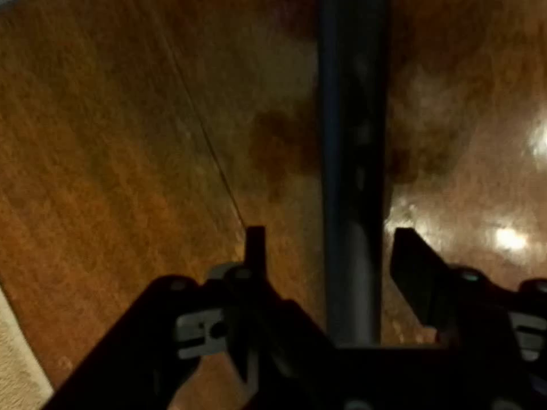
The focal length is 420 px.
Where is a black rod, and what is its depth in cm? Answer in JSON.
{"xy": [354, 171], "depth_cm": 15.6}
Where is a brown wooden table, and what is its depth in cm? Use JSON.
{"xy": [111, 171], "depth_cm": 19.9}
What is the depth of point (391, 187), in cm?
18.1
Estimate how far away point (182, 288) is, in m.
0.11
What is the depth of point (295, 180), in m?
0.19
